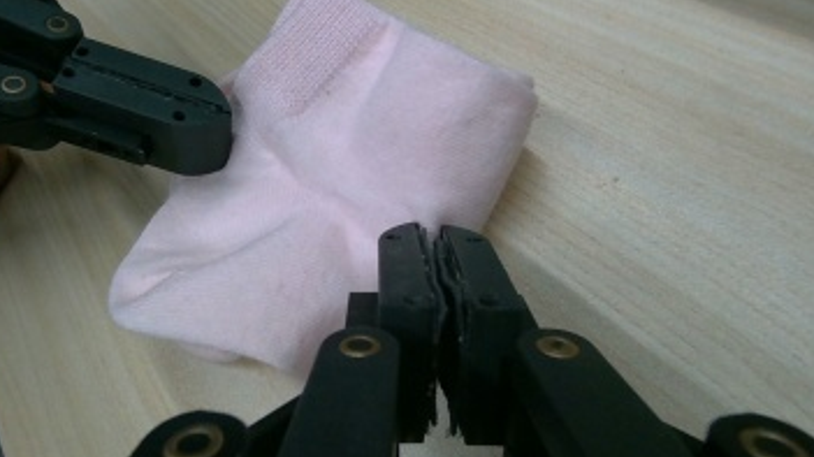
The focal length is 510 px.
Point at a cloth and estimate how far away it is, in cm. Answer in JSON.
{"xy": [381, 124], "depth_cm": 9.6}
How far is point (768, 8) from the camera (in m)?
0.115
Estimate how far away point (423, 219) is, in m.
0.095
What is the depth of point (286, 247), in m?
0.099
